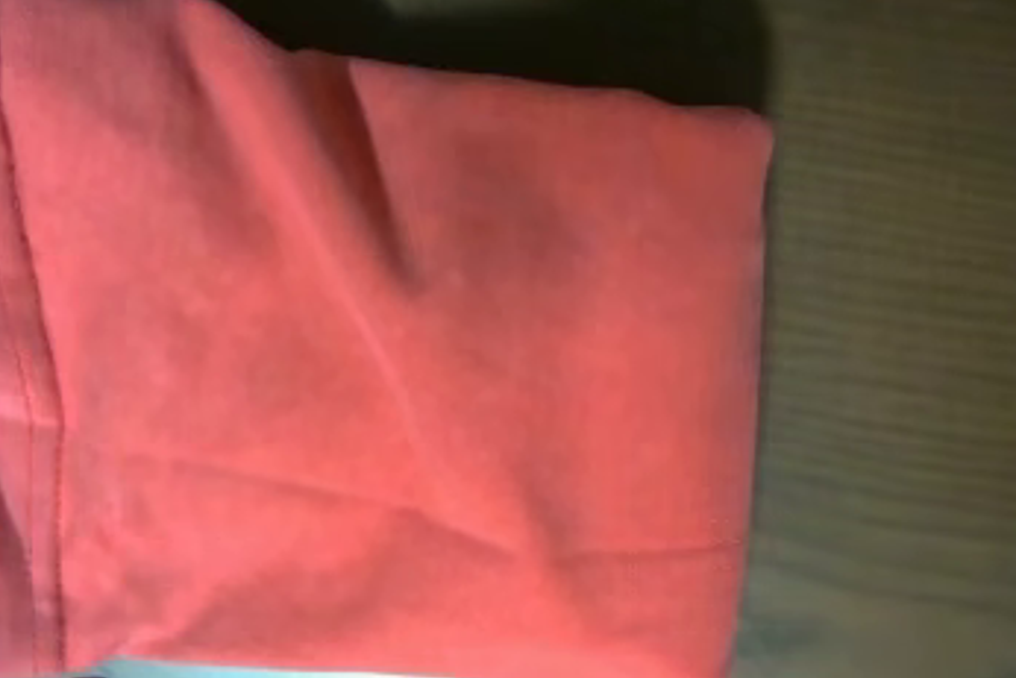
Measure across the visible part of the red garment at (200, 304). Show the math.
True size ~ 14.2 cm
Endpoints: (182, 660), (216, 6)
Size in the image = sqrt((216 - 182)**2 + (660 - 6)**2) = 655 px
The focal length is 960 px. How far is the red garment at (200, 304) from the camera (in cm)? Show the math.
Depth = focal length * true size / size in the image = 960 * 14.2 / 655 = 20.8 cm
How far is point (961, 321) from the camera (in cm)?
24.0
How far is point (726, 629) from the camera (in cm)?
21.9
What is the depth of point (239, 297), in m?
0.187
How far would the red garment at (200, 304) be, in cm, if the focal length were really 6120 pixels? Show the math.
Depth = focal length * true size / size in the image = 6120 * 14.2 / 655 = 132.7 cm
